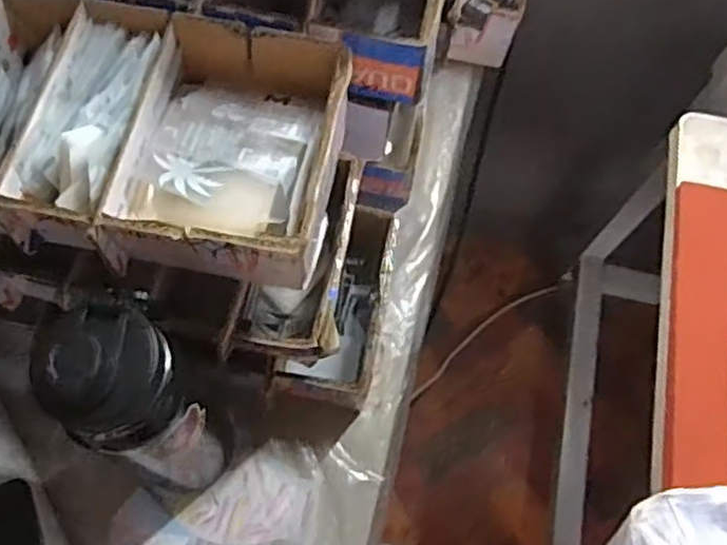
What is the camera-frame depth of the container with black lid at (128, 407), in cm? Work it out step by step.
Edges: (53, 316), (212, 484)
Actual span across the line of sight ≈ 15.3 cm
Apparent span = √((212 − 53)² + (484 − 316)²) = 231 px
Focal length ≈ 700 px
Depth = focal length × actual span / apparent span = 700 × 15.3 / 231 = 46.4 cm
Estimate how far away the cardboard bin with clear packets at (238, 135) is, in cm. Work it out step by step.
Edges: (242, 26), (197, 272)
Actual span across the line of sight ≈ 17.1 cm
Apparent span = √((242 − 197)² + (272 − 26)²) = 250 px
Depth = focal length × actual span / apparent span = 700 × 17.1 / 250 = 47.9 cm
